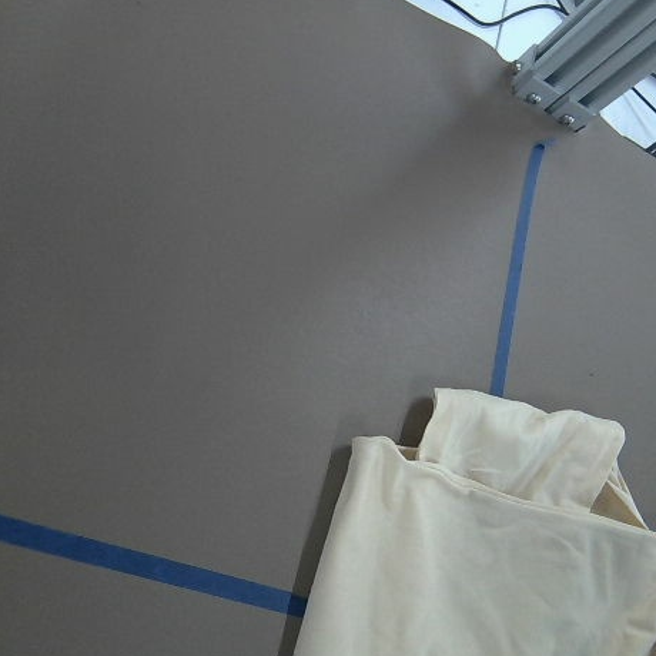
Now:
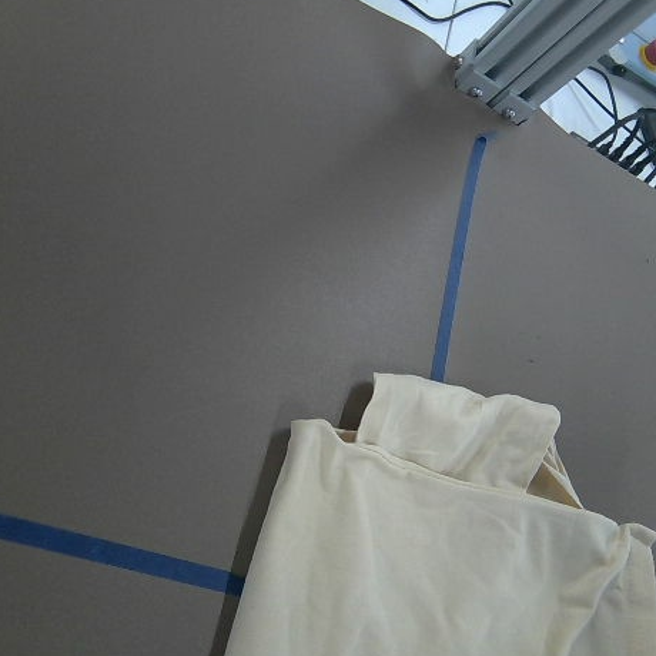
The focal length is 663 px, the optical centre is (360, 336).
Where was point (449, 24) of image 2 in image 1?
[499, 29]
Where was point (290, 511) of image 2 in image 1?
[353, 531]
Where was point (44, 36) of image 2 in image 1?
[106, 46]
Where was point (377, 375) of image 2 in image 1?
[437, 390]
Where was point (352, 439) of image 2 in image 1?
[414, 457]
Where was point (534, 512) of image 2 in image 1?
[597, 533]
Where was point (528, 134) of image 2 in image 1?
[586, 141]
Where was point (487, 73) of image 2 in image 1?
[546, 79]
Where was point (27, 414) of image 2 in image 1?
[92, 430]
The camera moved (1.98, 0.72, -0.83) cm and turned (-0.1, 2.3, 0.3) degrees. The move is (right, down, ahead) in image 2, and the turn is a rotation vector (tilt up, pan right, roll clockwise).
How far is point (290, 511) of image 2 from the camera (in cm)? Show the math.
Same point in image 1: (353, 531)
Lens distortion: small
With the camera's turn undone = (353, 531) rotated by (0.1, -2.3, -0.3) degrees = (327, 530)
Parallax in x = 327 − 290 = 37 px
Pixels from centre = 327 − 360 = -33 px
Depth = (focal length × move right − pixels from centre × move ahead) ÷ parallax = (663 × 1.98 − (-33) × (-0.83)) ÷ 37 = (1312.74 − 27.39) ÷ 37 = 1285.35 ÷ 37 = 34.7 cm
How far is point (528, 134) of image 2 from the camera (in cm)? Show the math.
Same point in image 1: (586, 141)
Lens distortion: small
With the camera's turn undone = (586, 141) rotated by (0.1, -2.3, -0.3) degrees = (556, 141)
Parallax in x = 556 − 528 = 28 px
Pixels from centre = 556 − 360 = 196 px
Depth = (focal length × move right − pixels from centre × move ahead) ÷ parallax = (663 × 1.98 − 196 × (-0.83)) ÷ 28 = (1312.74 − (-162.68)) ÷ 28 = 1475.42 ÷ 28 = 52.7 cm
